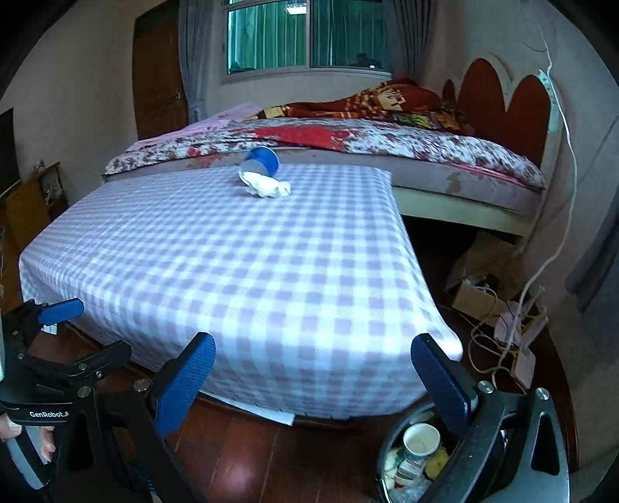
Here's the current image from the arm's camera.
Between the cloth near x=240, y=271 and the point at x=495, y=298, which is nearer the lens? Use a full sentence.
Looking at the point at x=495, y=298 and the cloth near x=240, y=271, what sits nearer the lens is the cloth near x=240, y=271.
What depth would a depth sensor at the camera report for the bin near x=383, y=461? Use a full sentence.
The bin near x=383, y=461 sits 23.8 centimetres from the camera.
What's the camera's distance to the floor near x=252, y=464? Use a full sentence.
The floor near x=252, y=464 lies at roughly 39.6 centimetres from the camera.
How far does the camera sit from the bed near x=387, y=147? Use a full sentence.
By my estimate, the bed near x=387, y=147 is 60.9 centimetres from the camera.
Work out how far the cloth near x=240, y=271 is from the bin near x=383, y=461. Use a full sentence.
The Euclidean distance from the cloth near x=240, y=271 to the bin near x=383, y=461 measures 32.3 centimetres.
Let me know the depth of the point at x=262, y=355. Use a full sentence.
The range from the camera to the point at x=262, y=355 is 20.5 centimetres.
